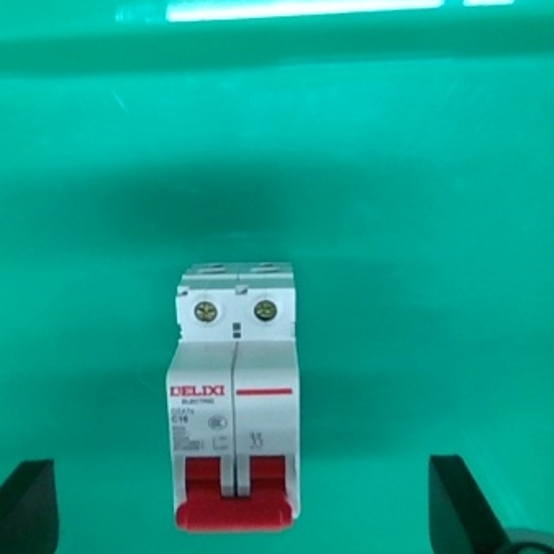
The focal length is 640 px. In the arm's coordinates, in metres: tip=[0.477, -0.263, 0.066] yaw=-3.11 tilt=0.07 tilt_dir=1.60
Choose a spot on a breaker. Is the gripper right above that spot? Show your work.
Breaker: at (235, 399)
Spot straight below the gripper: (244, 449)
Gap right in the picture ≈ -0.002 m
Gap up in the picture ≈ 0.015 m
Picture right, in the arm's axes = (cos(yaw), sin(yaw)) = (cos(-3.11), sin(-3.11)) = (-1.000, -0.032)
Picture up, in the arm's axes = (-sin(yaw), cos(yaw)) = (0.032, -1.000)
Move = gap right × picture right + gap up × picture up = -0.002 × (-1.000, -0.032) + 0.015 × (0.032, -1.000) = (0.002, -0.015) m
New position = tip + move = (0.477, -0.263) + (0.002, -0.015) = (0.479, -0.278) m
Length of the move = √(0.002² + (-0.015)²) = 0.015 m
Lined up (within 0.02 m)? 0.015 < 0.02, so yes
